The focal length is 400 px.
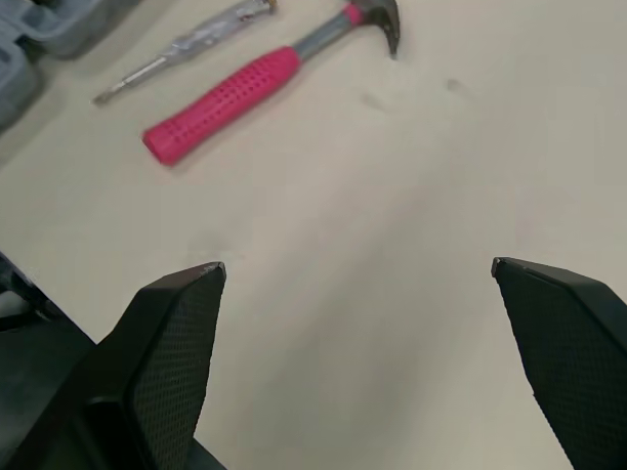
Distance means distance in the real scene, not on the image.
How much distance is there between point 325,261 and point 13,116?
210 millimetres

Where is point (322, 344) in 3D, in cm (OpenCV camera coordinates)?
(0.5, 5.7, 20.7)

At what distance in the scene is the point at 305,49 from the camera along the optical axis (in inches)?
10.06

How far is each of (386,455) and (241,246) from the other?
12.9 cm

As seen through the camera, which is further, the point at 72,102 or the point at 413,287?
the point at 72,102

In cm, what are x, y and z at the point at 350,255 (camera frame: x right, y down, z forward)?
(2.1, 1.1, 22.2)

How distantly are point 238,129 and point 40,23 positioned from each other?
0.148 meters

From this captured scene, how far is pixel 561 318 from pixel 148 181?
0.225 m

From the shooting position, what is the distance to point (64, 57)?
0.259 metres

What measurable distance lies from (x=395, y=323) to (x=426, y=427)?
5.1 cm

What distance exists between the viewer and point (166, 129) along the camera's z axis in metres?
0.228

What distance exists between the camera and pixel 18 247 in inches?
8.92

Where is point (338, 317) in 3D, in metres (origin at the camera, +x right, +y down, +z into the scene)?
(0.013, 0.044, 0.212)

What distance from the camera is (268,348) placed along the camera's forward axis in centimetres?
20.7

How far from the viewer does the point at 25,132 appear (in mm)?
247

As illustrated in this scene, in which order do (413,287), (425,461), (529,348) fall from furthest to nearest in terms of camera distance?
(413,287) → (425,461) → (529,348)

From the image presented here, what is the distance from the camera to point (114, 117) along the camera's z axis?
0.251 metres

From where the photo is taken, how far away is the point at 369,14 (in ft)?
0.842

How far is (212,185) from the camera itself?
0.778ft

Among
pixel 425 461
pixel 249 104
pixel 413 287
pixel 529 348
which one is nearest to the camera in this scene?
pixel 529 348

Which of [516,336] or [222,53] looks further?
[222,53]
